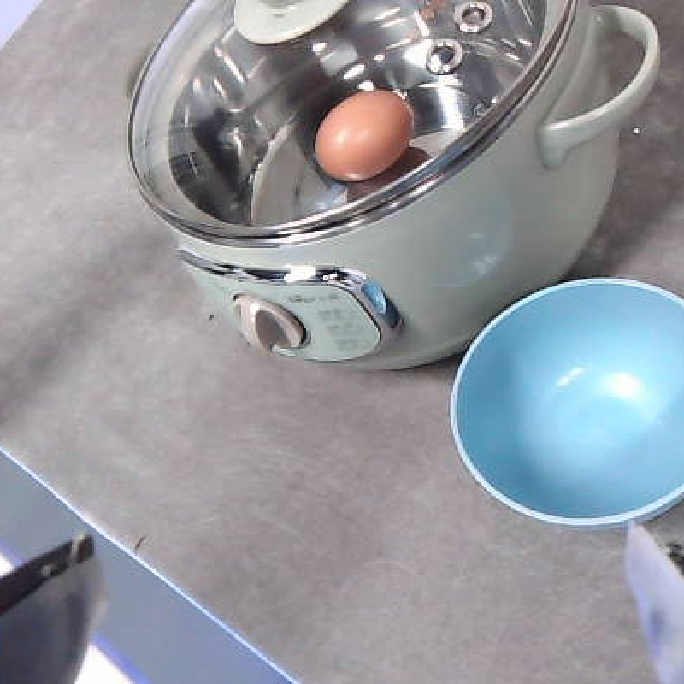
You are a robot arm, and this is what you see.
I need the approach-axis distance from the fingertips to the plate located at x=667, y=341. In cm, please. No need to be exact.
22 cm
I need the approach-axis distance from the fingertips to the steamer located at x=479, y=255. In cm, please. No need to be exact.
24 cm
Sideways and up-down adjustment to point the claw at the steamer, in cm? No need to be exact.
5 cm to the right, then 1 cm up
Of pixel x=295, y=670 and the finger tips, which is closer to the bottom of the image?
pixel x=295, y=670
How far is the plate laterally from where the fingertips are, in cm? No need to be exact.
13 cm to the right
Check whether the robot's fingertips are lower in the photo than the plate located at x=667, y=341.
yes
